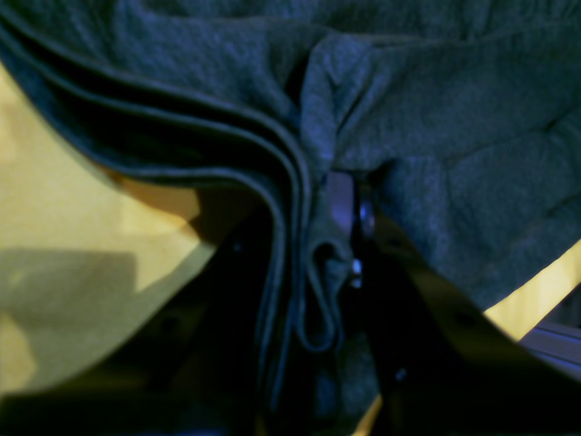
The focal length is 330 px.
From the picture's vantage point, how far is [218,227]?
0.104 m

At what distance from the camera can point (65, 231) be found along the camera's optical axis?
0.308 ft

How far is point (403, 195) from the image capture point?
0.129 meters

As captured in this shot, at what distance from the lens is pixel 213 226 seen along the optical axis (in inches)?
4.06

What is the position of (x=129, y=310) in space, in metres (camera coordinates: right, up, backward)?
(-0.046, -0.027, -0.099)

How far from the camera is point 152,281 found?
0.334 feet

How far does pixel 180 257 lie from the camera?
0.100m

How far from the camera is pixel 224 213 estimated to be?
10.5cm

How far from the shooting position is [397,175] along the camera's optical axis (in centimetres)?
13.0

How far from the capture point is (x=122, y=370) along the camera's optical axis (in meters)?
0.054

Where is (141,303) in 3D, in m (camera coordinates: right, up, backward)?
(-0.043, -0.025, -0.100)
